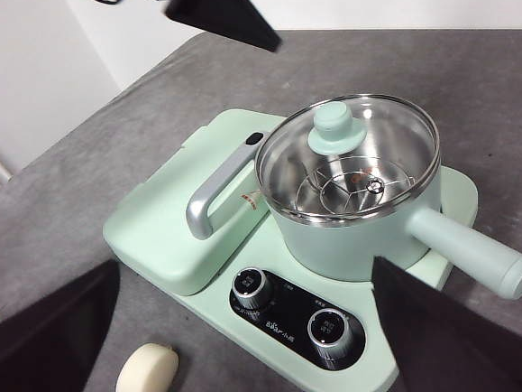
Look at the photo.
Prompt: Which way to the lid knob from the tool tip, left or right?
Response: Right

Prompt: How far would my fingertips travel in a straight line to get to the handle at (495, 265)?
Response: About 21.4 cm

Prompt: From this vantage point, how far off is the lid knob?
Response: About 32.8 cm

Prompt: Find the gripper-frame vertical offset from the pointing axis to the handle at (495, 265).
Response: 7.7 cm down

